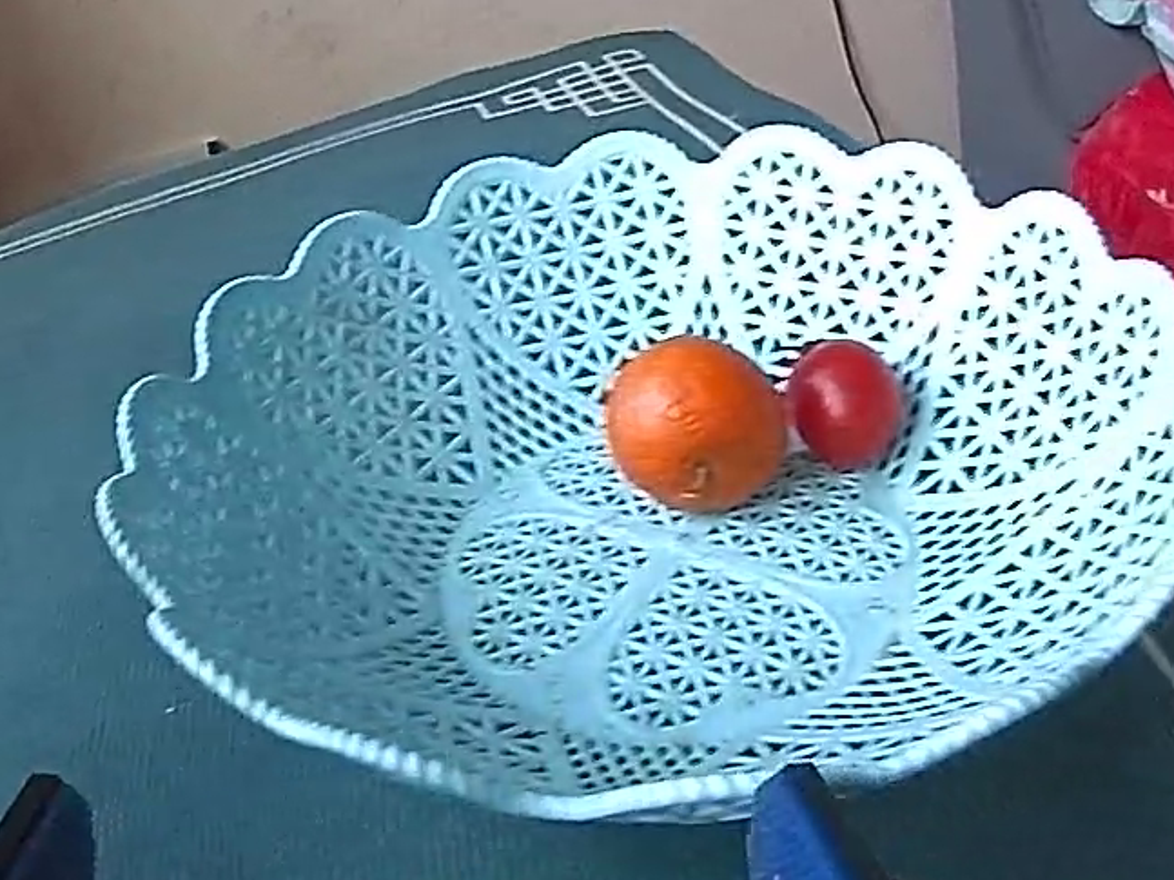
### How distant is the red tomato at (841, 398) from the pale blue lattice plastic basket at (387, 528)?
about 10.7 cm

### In the real world, how wide is the orange at (688, 414)?
about 3.8 cm

### From the camera, how far is the red tomato at (841, 398)?
about 23.5 cm

